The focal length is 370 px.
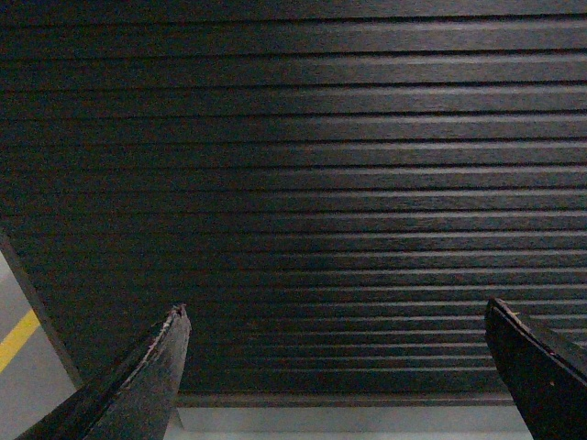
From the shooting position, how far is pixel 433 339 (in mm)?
437

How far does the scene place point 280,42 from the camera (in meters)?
0.277

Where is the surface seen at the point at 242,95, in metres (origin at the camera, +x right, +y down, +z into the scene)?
(-0.048, -0.108, 0.301)

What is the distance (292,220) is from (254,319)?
135 millimetres

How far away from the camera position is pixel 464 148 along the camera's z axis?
0.321 m

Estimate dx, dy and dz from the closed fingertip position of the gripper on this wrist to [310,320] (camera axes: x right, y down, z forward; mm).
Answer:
(2, 85, 327)

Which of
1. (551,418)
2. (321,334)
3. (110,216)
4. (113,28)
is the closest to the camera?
(551,418)

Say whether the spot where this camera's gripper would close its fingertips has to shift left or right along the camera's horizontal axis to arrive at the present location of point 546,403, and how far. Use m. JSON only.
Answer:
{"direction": "right", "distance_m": 0.043}

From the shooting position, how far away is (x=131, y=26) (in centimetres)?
27.6

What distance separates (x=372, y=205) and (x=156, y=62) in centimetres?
22.1

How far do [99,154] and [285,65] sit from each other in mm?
181

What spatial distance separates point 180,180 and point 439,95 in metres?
0.235

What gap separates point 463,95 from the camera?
0.976 feet

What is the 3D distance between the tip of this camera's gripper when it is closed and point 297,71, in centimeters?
24.0

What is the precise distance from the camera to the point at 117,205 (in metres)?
0.354

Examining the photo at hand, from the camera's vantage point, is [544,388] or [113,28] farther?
[113,28]

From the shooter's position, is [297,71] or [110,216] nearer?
[297,71]

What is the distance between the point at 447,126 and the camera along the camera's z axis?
0.311 m

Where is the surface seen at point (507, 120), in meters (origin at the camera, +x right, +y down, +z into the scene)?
(0.174, -0.091, 0.309)

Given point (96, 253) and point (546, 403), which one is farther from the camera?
point (96, 253)

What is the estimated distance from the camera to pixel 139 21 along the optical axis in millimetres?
274

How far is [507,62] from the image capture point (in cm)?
28.6

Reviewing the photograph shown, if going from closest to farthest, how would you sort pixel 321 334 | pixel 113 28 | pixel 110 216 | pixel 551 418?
1. pixel 551 418
2. pixel 113 28
3. pixel 110 216
4. pixel 321 334

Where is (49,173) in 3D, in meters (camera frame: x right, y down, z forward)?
(-0.232, -0.050, 0.337)

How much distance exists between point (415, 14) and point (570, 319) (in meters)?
0.341

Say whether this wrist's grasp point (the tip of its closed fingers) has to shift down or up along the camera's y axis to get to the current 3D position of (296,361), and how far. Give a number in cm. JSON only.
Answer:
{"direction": "down", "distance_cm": 14.8}
